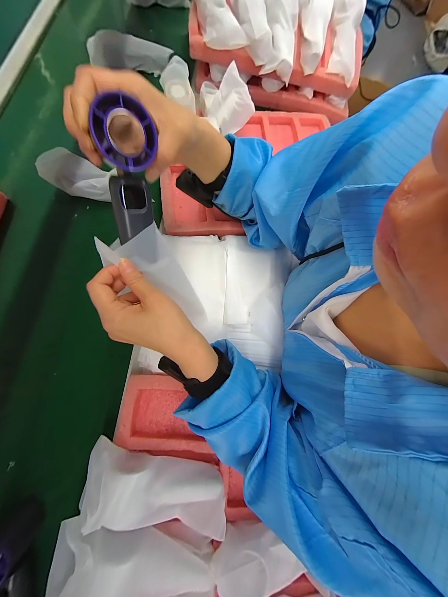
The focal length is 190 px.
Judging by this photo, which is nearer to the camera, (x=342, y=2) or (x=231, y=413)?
(x=231, y=413)

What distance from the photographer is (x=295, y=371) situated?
277 millimetres

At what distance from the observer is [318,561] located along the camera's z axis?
0.581 feet

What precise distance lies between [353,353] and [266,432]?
0.134 m

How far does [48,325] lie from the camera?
1.092ft

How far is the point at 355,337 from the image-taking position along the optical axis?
0.206m

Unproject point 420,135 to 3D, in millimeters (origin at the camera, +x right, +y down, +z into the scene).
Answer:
(147, -122, 145)

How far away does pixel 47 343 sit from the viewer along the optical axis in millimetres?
327

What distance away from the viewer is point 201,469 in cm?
27.9

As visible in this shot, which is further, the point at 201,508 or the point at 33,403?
the point at 33,403

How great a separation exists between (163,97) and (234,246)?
0.226 m

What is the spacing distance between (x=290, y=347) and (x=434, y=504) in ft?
0.630

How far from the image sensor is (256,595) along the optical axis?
0.226 metres

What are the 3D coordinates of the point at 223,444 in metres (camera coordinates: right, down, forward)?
(0.000, 0.178, 0.236)

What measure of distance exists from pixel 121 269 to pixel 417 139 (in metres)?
0.279

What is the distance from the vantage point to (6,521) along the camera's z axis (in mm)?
251

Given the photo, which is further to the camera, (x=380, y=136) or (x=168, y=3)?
(x=168, y=3)

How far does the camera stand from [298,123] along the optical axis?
0.507 metres

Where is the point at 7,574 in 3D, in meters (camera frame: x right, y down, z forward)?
(-0.249, 0.317, 0.223)

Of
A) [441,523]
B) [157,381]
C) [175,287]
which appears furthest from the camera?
[157,381]

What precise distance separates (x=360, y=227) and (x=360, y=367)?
0.387ft

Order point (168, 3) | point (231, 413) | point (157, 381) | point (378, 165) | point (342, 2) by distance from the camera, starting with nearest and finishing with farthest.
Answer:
point (378, 165), point (231, 413), point (157, 381), point (342, 2), point (168, 3)

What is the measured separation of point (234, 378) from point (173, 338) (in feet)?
0.289
